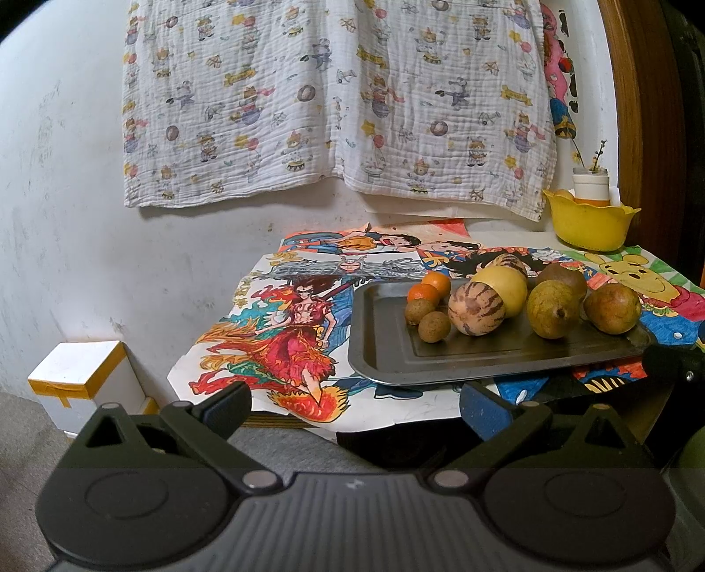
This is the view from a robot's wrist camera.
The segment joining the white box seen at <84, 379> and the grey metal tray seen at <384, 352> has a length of 83.7 centimeters.
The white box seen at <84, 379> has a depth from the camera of 62.4 centimeters.
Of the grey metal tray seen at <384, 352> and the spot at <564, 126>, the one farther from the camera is the spot at <564, 126>.
